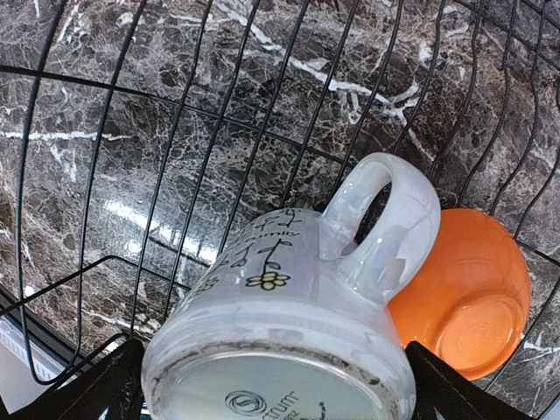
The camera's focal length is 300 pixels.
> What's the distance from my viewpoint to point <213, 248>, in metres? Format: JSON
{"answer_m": 0.213}
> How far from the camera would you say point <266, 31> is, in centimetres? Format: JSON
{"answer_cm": 17.6}
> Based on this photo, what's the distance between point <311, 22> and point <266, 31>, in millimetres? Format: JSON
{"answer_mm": 31}
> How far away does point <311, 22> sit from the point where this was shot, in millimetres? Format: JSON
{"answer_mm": 171}
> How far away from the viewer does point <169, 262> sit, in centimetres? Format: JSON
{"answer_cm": 22.1}
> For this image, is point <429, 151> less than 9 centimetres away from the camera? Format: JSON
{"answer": false}
